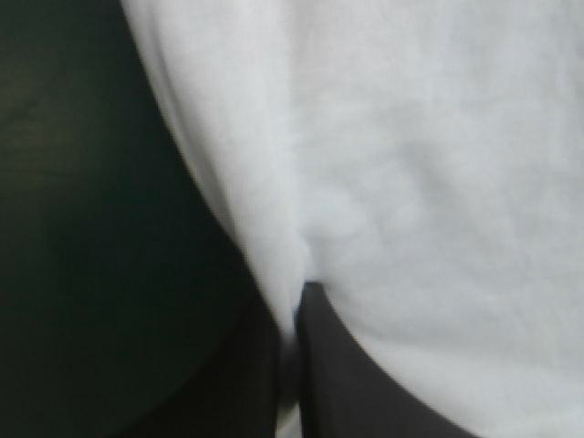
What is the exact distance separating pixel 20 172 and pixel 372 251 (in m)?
0.081

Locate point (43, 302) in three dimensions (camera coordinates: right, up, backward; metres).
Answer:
(-0.058, -0.025, -0.108)

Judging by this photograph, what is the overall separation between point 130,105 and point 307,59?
0.038m

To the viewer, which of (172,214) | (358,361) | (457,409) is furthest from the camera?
(457,409)

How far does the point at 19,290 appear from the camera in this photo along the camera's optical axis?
0.106 m

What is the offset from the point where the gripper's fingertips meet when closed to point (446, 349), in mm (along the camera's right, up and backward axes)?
(42, -11, -5)

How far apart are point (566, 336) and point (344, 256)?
7.1 cm

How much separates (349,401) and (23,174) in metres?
0.079

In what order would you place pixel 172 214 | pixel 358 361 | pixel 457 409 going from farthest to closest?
pixel 457 409, pixel 172 214, pixel 358 361

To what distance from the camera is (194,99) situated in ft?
0.305

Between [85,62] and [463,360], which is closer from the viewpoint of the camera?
[85,62]

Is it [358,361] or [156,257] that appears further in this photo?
[156,257]

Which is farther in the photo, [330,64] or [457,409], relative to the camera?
[457,409]

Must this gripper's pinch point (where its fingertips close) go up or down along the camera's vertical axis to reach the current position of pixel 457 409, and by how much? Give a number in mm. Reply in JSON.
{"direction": "down", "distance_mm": 30}

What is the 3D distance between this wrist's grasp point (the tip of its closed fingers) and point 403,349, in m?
0.031

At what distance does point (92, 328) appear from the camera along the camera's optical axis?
112mm

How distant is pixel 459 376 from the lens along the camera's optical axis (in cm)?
12.8

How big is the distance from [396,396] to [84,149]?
76 millimetres

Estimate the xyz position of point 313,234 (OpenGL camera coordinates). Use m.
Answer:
(0.006, -0.009, -0.109)

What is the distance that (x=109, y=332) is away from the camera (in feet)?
0.370

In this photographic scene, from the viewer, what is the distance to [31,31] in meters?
0.085

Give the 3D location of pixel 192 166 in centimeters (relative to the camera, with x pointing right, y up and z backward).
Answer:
(-2.1, 0.7, -9.8)

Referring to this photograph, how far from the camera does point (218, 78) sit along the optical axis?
0.093 meters

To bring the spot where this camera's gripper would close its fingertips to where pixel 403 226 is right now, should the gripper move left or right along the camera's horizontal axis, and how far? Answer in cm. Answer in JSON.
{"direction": "right", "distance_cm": 2.7}

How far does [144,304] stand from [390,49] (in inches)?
3.25

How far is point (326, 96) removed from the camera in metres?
0.100

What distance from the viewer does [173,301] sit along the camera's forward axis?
111mm
